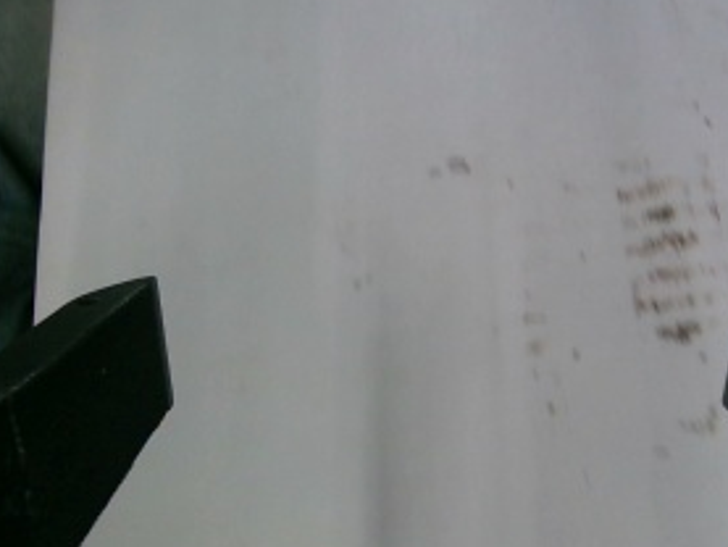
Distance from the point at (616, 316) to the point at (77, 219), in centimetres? 20.7 cm
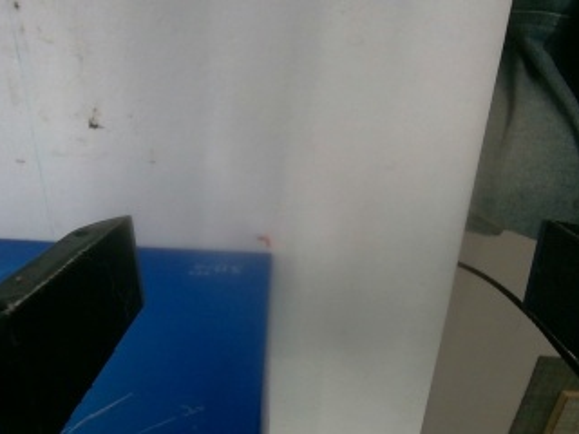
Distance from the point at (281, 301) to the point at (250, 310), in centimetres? 8.2 cm
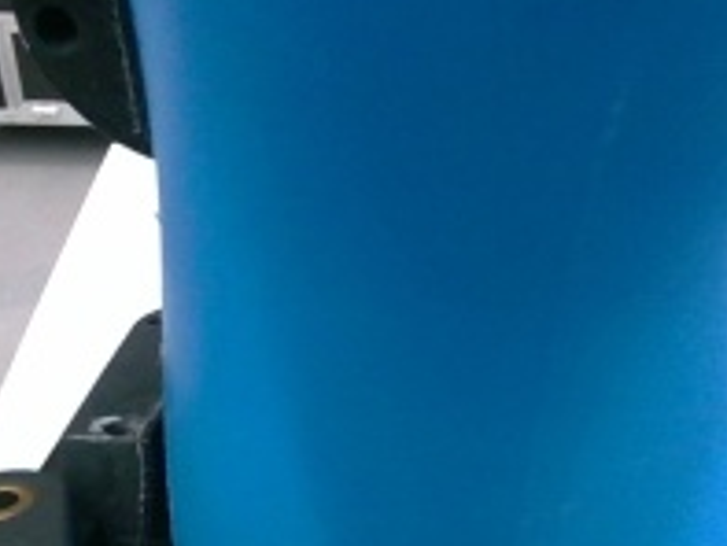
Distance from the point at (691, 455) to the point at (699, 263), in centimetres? 1.6 cm
